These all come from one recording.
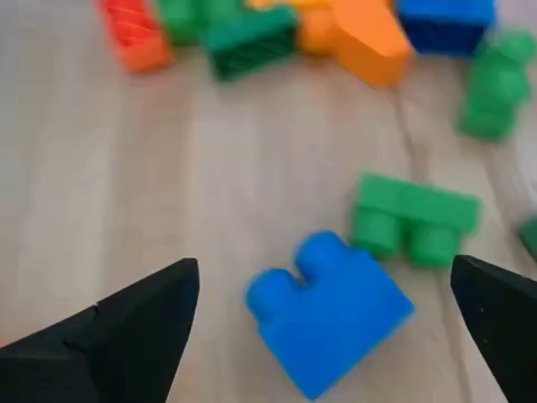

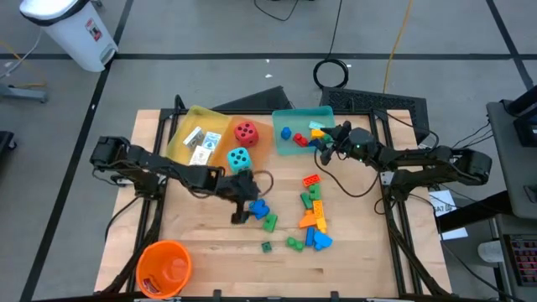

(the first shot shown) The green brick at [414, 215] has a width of 0.06 m.
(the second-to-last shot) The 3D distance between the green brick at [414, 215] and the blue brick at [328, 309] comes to 0.06 m.
